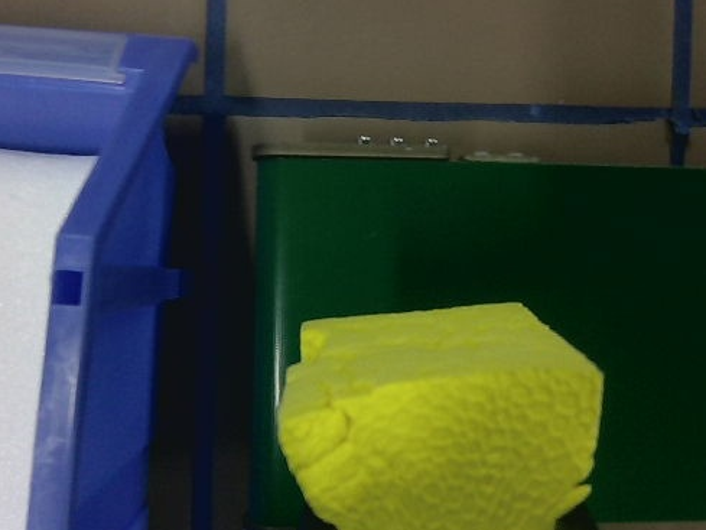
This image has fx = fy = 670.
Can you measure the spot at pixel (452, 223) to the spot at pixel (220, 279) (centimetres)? 11.9
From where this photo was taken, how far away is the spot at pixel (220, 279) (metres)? 0.308
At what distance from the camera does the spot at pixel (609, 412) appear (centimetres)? 24.0
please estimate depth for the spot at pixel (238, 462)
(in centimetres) 31.1
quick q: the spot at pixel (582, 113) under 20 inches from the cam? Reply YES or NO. YES
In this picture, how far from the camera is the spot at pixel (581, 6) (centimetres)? 30.2
